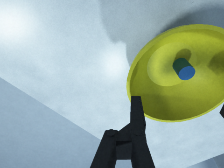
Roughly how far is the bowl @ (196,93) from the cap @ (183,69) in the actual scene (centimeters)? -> about 4.1cm
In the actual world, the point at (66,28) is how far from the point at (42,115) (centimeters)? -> about 142.5cm
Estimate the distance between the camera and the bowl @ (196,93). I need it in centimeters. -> about 15.4cm
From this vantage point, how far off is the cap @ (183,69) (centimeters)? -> about 13.2cm
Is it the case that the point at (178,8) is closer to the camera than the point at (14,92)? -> yes
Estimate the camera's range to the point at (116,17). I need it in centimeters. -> about 13.0cm
